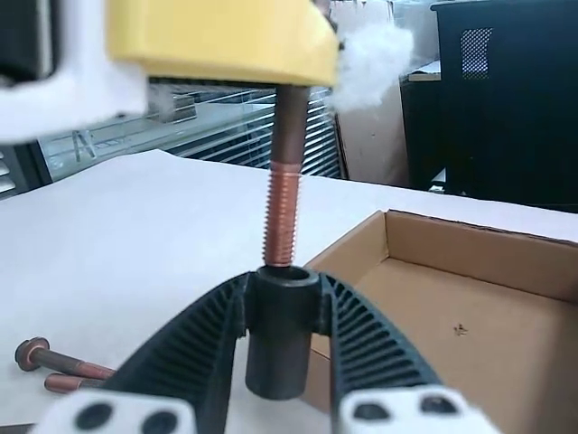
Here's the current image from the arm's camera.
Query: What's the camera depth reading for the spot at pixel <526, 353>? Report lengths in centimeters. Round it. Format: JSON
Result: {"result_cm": 23}
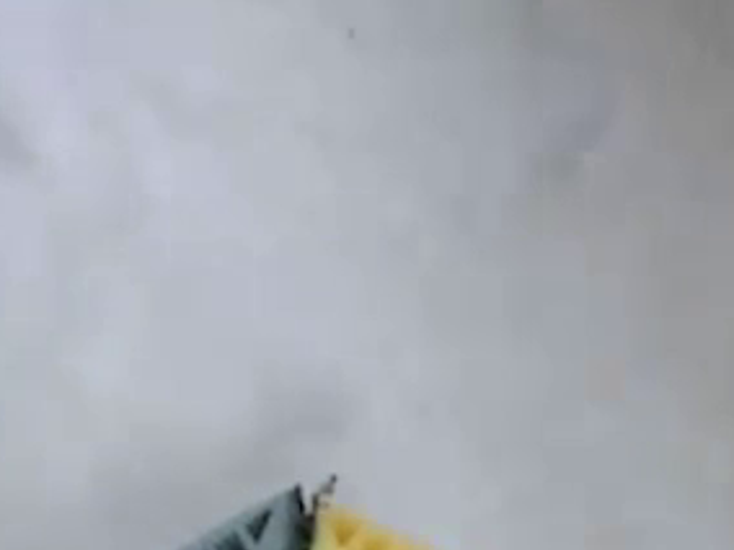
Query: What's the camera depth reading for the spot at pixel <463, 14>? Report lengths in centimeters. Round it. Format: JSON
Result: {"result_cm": 19}
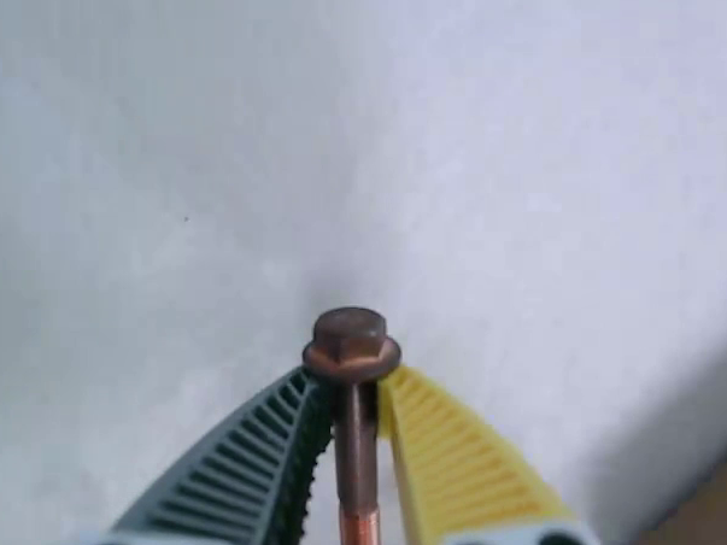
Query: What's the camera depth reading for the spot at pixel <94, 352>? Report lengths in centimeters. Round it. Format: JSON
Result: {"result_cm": 15}
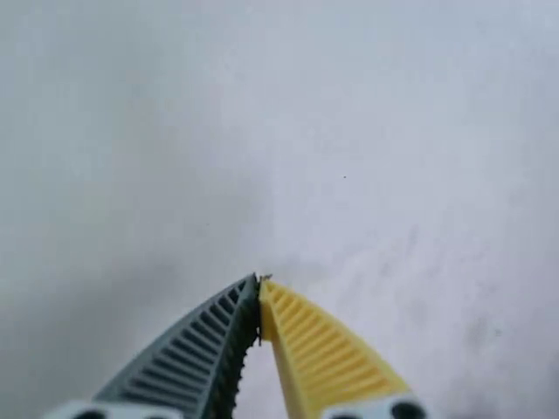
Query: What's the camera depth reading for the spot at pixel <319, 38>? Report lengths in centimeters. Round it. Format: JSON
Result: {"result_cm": 22}
